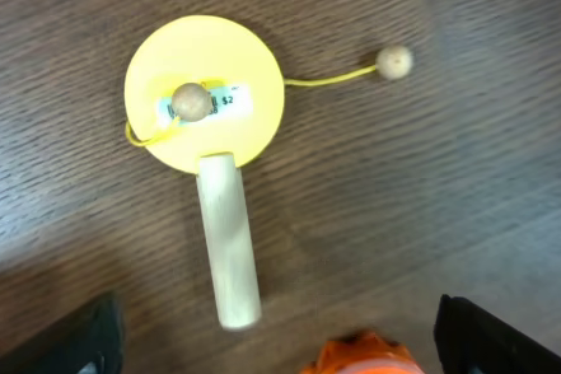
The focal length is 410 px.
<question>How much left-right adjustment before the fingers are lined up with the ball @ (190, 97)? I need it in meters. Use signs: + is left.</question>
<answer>0.030</answer>
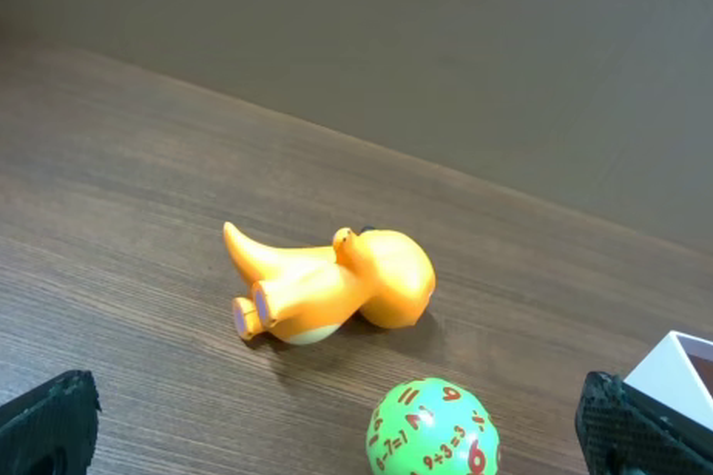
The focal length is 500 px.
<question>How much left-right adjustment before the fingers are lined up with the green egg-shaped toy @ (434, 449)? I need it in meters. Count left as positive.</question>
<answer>-0.042</answer>
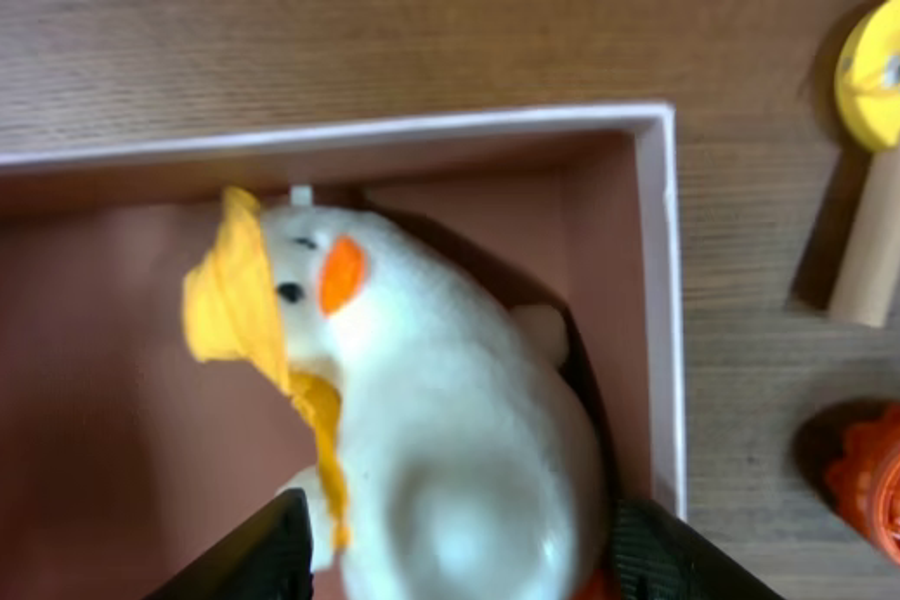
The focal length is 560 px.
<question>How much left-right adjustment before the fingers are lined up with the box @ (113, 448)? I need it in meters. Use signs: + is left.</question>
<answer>0.122</answer>
